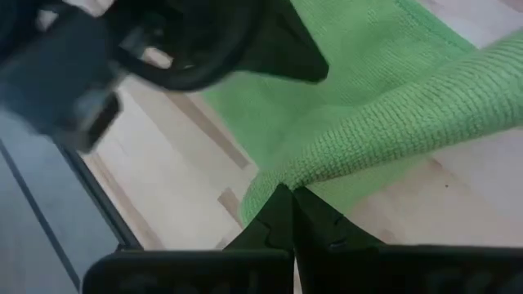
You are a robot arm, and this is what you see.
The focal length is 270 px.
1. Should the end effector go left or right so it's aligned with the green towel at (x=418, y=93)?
Right
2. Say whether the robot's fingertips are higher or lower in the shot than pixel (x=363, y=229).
Higher
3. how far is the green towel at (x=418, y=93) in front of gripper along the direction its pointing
1.9 centimeters
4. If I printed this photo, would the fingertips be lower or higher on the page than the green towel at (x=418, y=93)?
Lower
